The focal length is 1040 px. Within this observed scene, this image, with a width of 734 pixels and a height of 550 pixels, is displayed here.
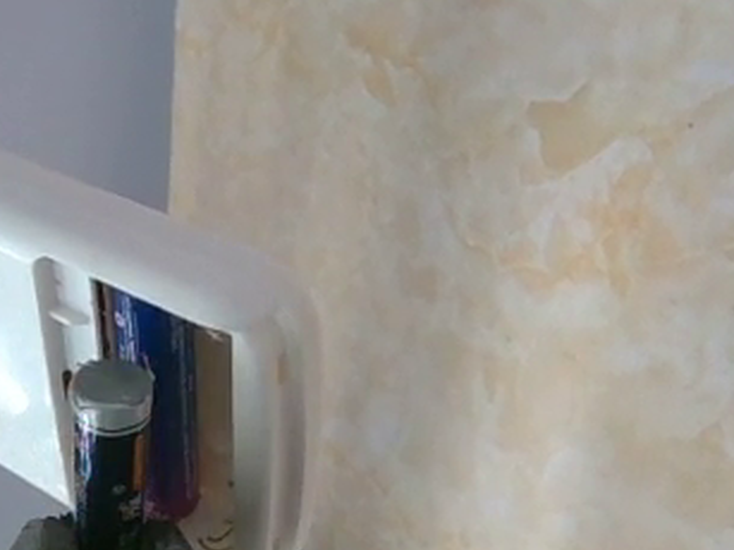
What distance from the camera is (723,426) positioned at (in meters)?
0.351

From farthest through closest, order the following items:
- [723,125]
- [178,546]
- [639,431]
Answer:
1. [639,431]
2. [723,125]
3. [178,546]

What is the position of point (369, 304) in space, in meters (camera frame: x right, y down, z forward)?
(-0.001, 0.015, 0.499)

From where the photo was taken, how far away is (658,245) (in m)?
0.368

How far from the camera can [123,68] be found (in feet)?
2.259

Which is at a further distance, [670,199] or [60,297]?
[670,199]

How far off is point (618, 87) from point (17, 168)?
0.913 feet

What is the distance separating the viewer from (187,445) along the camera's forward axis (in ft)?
0.433

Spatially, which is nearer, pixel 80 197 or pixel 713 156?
pixel 80 197

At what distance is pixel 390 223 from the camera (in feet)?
1.582

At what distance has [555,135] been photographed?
40.3 centimetres

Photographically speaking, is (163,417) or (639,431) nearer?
(163,417)

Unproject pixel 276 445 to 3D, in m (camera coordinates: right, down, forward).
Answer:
(-0.011, 0.021, 0.126)

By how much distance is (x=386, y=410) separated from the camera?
19.45 inches

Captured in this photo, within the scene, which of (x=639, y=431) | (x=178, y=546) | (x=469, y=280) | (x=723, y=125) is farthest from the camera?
(x=469, y=280)

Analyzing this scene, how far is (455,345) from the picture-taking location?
453mm

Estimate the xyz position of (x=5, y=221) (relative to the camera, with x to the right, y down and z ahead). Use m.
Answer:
(-0.046, -0.007, 0.128)

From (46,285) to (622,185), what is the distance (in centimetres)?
28.1

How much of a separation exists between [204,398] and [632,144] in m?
0.274

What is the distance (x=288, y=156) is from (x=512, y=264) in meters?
0.168

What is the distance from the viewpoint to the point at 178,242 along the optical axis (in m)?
0.125

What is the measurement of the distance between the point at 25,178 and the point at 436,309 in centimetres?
33.6

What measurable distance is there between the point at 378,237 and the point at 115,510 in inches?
14.45
